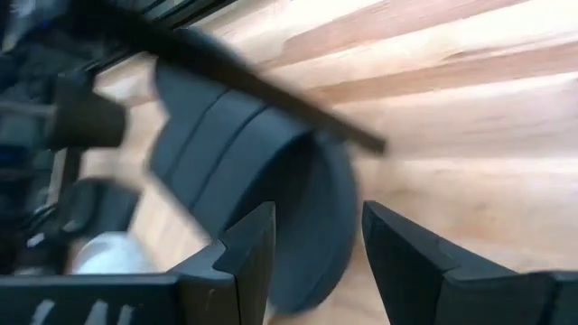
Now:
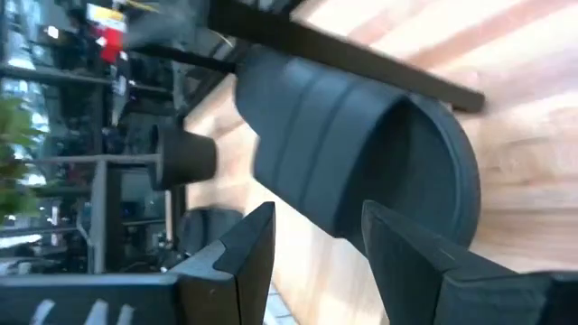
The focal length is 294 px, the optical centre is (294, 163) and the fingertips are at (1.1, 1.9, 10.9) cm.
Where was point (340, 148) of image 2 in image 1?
[238, 167]
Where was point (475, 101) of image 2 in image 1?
[377, 146]
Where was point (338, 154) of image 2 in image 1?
[235, 172]
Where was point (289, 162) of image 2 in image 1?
[186, 166]
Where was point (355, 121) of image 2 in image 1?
[259, 144]
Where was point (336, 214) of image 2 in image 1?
[226, 223]
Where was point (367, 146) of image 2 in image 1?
[266, 171]
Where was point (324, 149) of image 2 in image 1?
[223, 163]
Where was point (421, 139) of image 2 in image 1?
[317, 175]
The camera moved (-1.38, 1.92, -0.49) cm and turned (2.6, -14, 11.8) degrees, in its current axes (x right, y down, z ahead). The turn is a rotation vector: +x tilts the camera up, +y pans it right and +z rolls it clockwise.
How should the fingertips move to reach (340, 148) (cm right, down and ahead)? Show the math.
Same point in image 1: (238, 167)
Lens distortion: small
Without the rotation = (238, 167) rotated by (-2.6, 14, -11.8) degrees = (313, 184)
Disparity in y = 184 - 148 = 36 px
Pixels from centre = 184 - 163 = 21 px
Depth = (focal length * move down - pixels from centre * move ahead) / disparity = (294 * 1.92 - 21 * (-0.49)) / 36 = (564.48 - (-10.29)) / 36 = 574.77 / 36 = 16.0 cm
Right of the camera = (x - centre x) * depth / focal length = (340 - 294) * 16.0 / 294 = 2.5 cm
Down from the camera = (y - centre y) * depth / focal length = (148 - 163) * 16.0 / 294 = -0.8 cm
Offset = (right, down, depth) - fingertips = (2.5, -0.8, 16.0) - (1.1, 1.9, 10.9) = (1.4, -2.7, 5.1) cm
If I closed now, would that point be between the fingertips? no
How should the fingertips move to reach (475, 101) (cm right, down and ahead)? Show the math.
Same point in image 1: (377, 146)
Lens distortion: small
Without the rotation = (377, 146) rotated by (-2.6, 14, -11.8) degrees = (457, 132)
Disparity in y = 132 - 101 = 31 px
Pixels from centre = 132 - 163 = -31 px
Depth = (focal length * move down - pixels from centre * move ahead) / disparity = (294 * 1.92 - (-31) * (-0.49)) / 31 = (564.48 - 15.19) / 31 = 549.29 / 31 = 17.7 cm
Right of the camera = (x - centre x) * depth / focal length = (475 - 294) * 17.7 / 294 = 10.9 cm
Down from the camera = (y - centre y) * depth / focal length = (101 - 163) * 17.7 / 294 = -3.7 cm
Offset = (right, down, depth) - fingertips = (10.9, -3.7, 17.7) - (1.1, 1.9, 10.9) = (9.8, -5.6, 6.8) cm
If I closed now, would that point be between the fingertips? no
